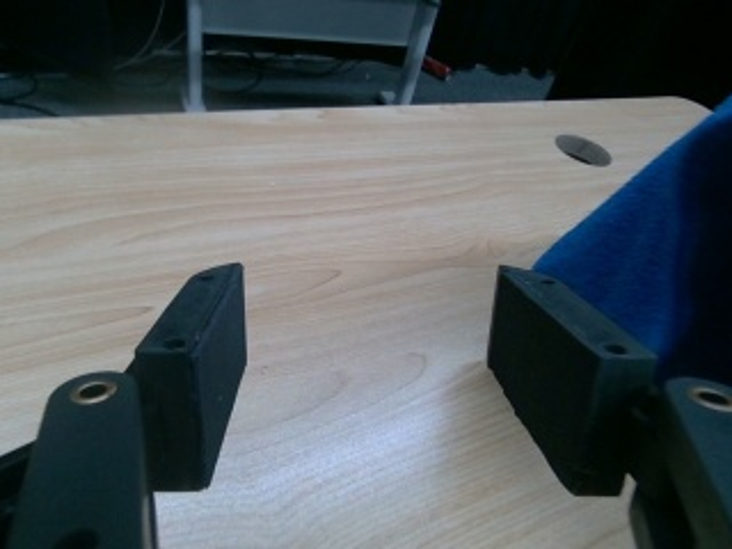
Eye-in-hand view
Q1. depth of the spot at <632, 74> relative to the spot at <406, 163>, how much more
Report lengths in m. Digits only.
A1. 0.944

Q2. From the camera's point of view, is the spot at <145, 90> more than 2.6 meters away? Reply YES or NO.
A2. NO.

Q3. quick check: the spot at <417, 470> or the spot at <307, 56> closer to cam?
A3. spot at <417, 470>

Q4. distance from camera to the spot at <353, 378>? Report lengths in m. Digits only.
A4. 0.224

